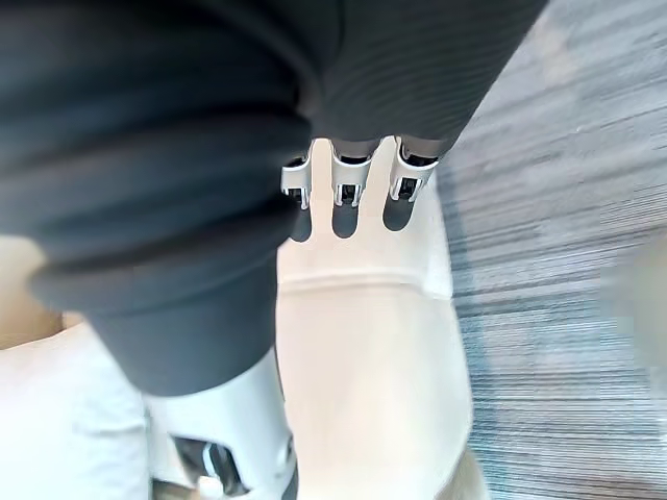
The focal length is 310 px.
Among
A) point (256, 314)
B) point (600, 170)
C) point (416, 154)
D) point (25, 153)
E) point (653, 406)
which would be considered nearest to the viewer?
point (25, 153)

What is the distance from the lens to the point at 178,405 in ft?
0.209

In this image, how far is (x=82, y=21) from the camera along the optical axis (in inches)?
1.43

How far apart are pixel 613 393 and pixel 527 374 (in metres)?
0.104

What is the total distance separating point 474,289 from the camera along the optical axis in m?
0.542

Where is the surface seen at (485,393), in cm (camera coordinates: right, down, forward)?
(25.9, 21.2, 51.5)

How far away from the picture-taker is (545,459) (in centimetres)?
46.5

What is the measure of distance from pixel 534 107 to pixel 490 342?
1.326 ft

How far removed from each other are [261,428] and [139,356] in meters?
0.031

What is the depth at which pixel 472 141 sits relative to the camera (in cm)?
57.8

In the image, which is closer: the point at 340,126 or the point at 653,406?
the point at 340,126

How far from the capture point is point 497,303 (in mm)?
522

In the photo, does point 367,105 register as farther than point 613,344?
No

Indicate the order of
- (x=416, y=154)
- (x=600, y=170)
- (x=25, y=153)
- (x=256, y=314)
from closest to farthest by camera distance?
(x=25, y=153) < (x=256, y=314) < (x=416, y=154) < (x=600, y=170)

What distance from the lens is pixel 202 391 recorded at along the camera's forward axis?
0.208ft

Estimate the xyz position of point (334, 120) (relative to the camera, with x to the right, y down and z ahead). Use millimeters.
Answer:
(2, -35, 77)

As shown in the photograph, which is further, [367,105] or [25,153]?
[367,105]

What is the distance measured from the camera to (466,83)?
76mm

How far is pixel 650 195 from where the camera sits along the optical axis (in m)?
0.441

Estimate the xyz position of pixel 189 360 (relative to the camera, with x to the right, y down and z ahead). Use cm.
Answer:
(-2.7, 1.9, 6.1)

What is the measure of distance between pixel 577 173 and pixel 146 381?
0.628 m

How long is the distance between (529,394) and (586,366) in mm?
87

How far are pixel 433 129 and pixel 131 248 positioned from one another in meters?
0.080
